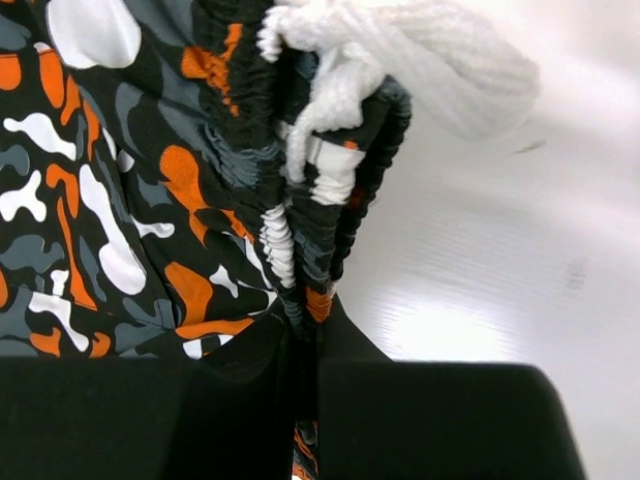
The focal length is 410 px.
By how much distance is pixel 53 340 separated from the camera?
248mm

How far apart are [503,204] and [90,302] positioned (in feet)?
0.776

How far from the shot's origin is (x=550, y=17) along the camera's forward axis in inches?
7.31

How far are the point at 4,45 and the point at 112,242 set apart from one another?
111mm

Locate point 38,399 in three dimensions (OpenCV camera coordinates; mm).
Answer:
(-22, 13, 33)

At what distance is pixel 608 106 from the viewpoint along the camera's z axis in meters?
0.193

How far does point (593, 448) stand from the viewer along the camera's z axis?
0.814 feet

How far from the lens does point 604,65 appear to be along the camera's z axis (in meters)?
0.189

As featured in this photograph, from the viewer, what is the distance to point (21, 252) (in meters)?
0.238

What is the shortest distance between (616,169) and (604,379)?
12.4 cm

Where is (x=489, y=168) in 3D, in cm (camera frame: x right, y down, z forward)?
(8.8, -3.8, 20.9)

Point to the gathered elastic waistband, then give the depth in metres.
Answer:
(298,197), 0.091 metres

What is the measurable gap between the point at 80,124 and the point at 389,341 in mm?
205

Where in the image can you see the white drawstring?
(401, 52)

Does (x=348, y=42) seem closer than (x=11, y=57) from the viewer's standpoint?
Yes

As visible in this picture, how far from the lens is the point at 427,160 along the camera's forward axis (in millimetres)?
211

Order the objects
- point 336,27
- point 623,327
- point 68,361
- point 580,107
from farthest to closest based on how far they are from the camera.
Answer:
point 623,327
point 580,107
point 336,27
point 68,361

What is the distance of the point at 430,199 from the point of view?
21.7 cm

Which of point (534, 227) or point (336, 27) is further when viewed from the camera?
point (534, 227)
